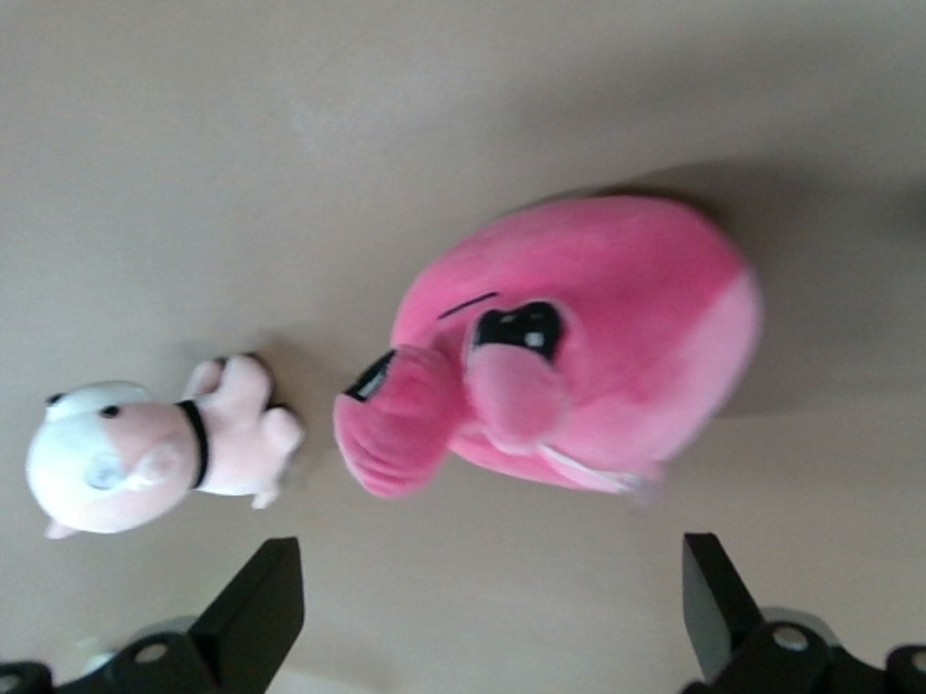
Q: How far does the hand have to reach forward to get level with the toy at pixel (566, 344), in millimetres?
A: 71 mm
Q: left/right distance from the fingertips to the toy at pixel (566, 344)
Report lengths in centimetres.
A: Right 2.2 cm
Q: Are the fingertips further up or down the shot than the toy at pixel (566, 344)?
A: Down
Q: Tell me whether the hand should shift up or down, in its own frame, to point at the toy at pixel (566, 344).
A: Up
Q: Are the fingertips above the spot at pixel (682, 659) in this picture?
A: Yes
